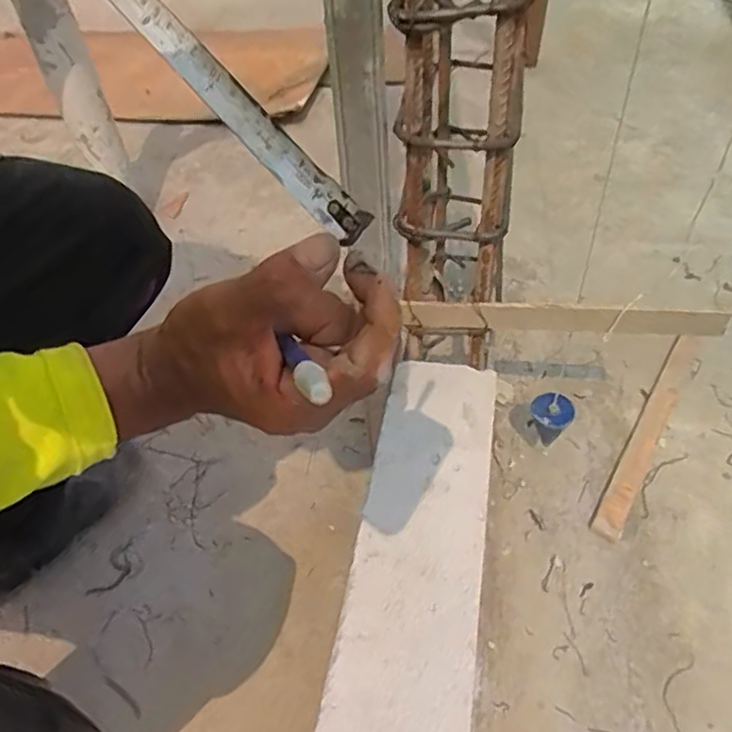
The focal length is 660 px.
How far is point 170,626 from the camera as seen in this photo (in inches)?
28.57

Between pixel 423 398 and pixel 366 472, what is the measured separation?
0.21 metres

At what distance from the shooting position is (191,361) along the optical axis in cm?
29.0

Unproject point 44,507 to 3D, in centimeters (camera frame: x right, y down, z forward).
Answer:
(-34.9, 15.4, 71.8)

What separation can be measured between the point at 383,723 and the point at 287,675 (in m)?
0.25

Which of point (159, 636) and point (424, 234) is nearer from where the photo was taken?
point (424, 234)

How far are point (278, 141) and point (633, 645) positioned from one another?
0.63 m

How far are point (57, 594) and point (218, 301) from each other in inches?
23.40

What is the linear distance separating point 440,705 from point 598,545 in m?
0.39

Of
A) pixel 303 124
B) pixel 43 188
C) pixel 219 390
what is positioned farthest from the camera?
pixel 303 124

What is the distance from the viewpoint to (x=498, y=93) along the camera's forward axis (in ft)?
1.50

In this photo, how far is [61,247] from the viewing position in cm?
51.6

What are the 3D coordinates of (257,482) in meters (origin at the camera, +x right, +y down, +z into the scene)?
(-0.135, 0.145, 0.824)

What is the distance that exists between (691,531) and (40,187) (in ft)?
2.45

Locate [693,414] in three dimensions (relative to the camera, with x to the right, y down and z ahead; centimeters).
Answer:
(42.9, 6.4, 86.5)

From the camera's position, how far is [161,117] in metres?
1.66

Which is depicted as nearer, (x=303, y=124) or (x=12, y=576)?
(x=12, y=576)

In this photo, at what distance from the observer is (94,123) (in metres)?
1.13

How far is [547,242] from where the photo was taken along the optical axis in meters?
1.14

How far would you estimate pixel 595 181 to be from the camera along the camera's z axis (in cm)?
126.2

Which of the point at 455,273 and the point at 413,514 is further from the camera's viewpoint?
the point at 455,273

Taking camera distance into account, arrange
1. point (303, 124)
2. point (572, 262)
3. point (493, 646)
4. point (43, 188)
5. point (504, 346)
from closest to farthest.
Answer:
point (43, 188), point (493, 646), point (504, 346), point (572, 262), point (303, 124)

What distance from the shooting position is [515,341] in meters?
1.00
